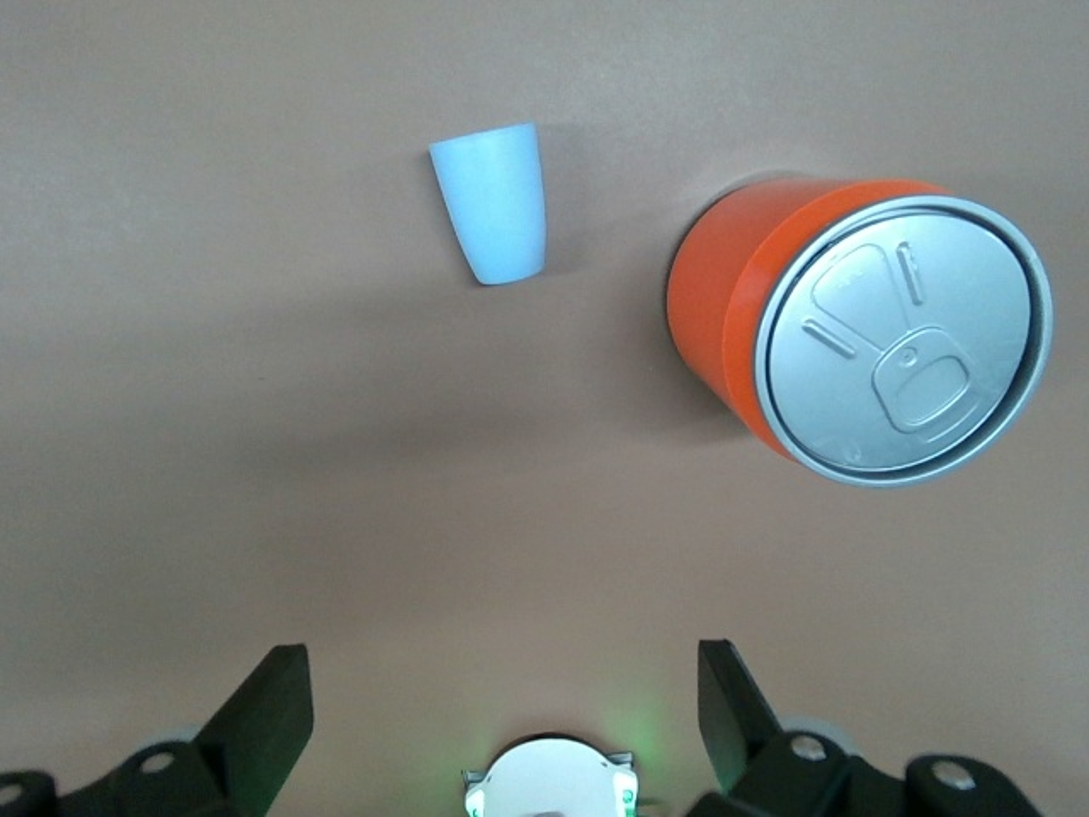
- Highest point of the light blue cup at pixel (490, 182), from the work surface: 2.9 inches
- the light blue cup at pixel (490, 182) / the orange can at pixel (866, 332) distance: 10.3 inches
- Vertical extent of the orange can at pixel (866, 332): 8.2 inches
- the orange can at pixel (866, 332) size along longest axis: 9.7 inches
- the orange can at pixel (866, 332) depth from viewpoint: 14.0 inches
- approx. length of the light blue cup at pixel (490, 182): 4.1 inches
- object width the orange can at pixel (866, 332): 6.8 inches
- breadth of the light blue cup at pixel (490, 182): 2.7 inches
